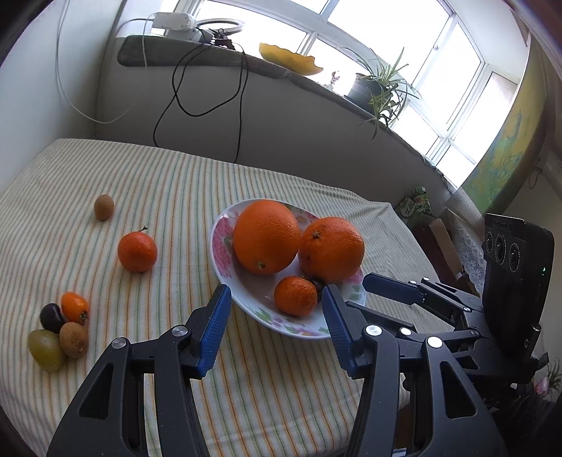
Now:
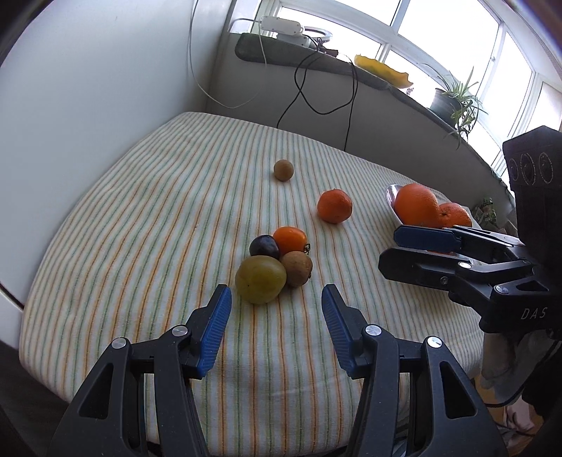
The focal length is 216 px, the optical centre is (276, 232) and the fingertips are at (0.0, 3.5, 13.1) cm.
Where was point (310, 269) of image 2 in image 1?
[80, 343]
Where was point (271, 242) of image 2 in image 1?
[57, 310]
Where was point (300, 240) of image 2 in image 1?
[76, 308]
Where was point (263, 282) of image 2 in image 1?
[41, 355]
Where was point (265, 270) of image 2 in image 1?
[38, 345]
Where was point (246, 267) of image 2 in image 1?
[30, 340]
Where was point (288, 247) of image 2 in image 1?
[68, 316]
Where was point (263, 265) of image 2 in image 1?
[37, 340]
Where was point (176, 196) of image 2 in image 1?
[11, 258]
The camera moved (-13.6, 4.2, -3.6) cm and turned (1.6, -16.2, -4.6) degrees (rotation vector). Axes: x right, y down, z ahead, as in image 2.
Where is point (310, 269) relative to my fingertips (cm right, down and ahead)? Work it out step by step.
Match in image 1: (80, 343)
Lens distortion: too large to triangulate
Depth by eye ≈ 15.0 cm
Right of the camera = (x − centre x) × depth / focal length = (310 − 276) × 15.0 / 216 = 2.4 cm
Down from the camera = (y − centre y) × depth / focal length = (269 − 232) × 15.0 / 216 = 2.6 cm
Offset = (right, down, depth) − fingertips = (2.4, 2.6, 15.0) − (0.0, 3.5, 13.1) = (2.4, -0.9, 1.9) cm
Is that point where the fingertips would close? no
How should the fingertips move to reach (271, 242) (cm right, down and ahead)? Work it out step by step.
Match in image 1: (57, 310)
Lens distortion: too large to triangulate
Depth by eye ≈ 15.6 cm
Right of the camera = (x − centre x) × depth / focal length = (271 − 276) × 15.6 / 216 = -0.4 cm
Down from the camera = (y − centre y) × depth / focal length = (242 − 232) × 15.6 / 216 = 0.7 cm
Offset = (right, down, depth) − fingertips = (-0.4, 0.7, 15.6) − (0.0, 3.5, 13.1) = (-0.4, -2.8, 2.5) cm
Is that point where the fingertips would close? no
